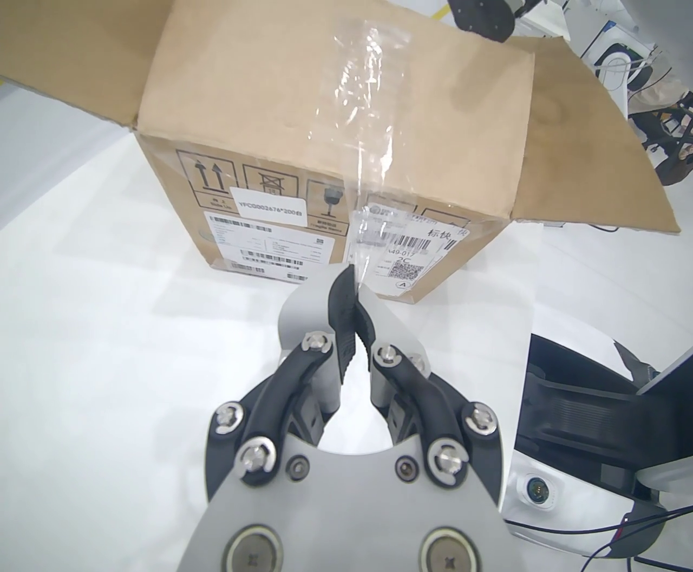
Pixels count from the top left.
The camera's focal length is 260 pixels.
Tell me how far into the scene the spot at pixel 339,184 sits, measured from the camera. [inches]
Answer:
6.2 in
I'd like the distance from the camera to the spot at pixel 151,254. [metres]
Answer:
0.270 m
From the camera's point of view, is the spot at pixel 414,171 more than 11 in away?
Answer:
No
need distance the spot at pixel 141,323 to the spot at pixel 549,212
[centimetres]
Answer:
34.7 cm
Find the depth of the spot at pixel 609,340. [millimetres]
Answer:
736 mm
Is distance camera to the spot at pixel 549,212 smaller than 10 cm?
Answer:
No
